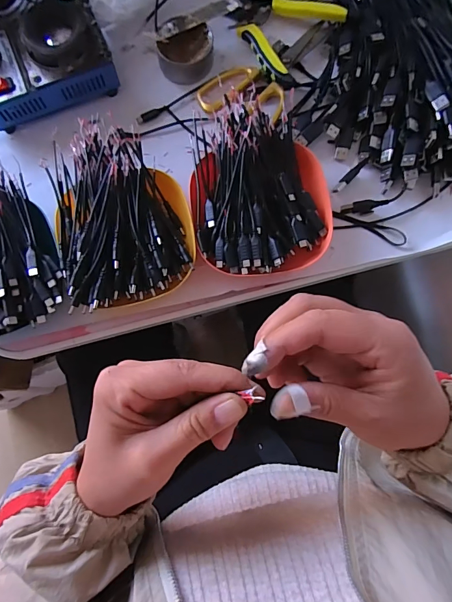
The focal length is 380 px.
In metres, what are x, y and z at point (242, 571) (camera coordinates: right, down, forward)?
(0.010, 0.166, 0.218)

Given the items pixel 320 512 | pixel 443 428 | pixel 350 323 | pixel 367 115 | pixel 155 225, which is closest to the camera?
pixel 350 323

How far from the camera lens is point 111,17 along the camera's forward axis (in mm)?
452

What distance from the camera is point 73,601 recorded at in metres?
0.202

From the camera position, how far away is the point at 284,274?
39.6cm

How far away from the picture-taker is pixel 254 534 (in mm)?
241

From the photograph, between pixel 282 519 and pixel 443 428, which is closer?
pixel 443 428

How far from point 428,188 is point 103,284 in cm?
35.3

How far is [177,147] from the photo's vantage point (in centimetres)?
44.2

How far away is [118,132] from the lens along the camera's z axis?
39.4 centimetres

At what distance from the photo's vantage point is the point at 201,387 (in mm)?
200

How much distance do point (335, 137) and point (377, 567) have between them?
0.401 m

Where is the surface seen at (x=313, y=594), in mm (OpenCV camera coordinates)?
(49, 164, 199)

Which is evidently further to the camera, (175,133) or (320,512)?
(175,133)

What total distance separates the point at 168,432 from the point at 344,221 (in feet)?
1.037

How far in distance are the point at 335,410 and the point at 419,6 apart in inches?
19.05

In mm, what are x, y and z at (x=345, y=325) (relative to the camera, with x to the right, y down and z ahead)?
(60, 13, 191)

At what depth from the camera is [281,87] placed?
0.438m

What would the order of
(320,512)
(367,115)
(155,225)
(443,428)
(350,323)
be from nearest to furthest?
1. (350,323)
2. (443,428)
3. (320,512)
4. (155,225)
5. (367,115)

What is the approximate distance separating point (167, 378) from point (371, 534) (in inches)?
6.15

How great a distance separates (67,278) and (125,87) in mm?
253

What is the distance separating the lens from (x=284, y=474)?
326 mm

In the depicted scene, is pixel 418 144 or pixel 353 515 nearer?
pixel 353 515
